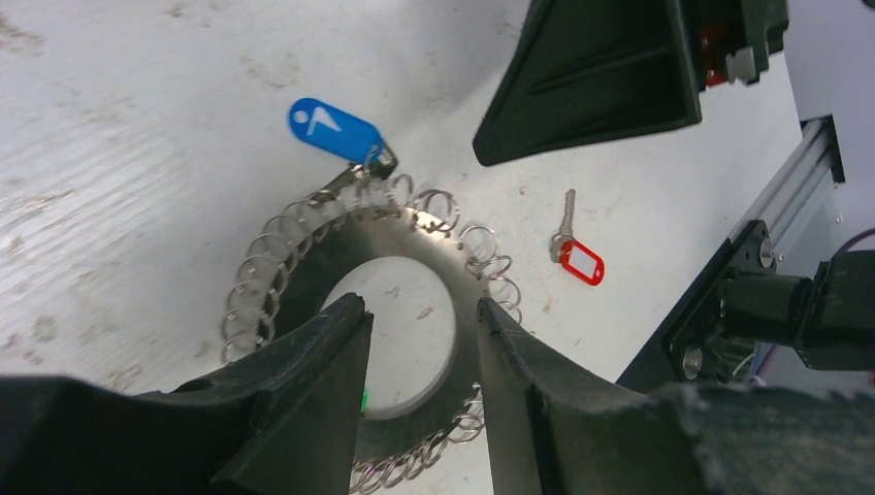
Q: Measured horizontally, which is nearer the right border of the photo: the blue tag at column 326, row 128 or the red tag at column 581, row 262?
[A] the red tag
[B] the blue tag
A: A
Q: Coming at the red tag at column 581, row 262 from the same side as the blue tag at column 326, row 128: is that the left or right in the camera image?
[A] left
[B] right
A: A
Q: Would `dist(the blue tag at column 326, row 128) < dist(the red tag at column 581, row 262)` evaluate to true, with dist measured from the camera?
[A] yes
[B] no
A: A
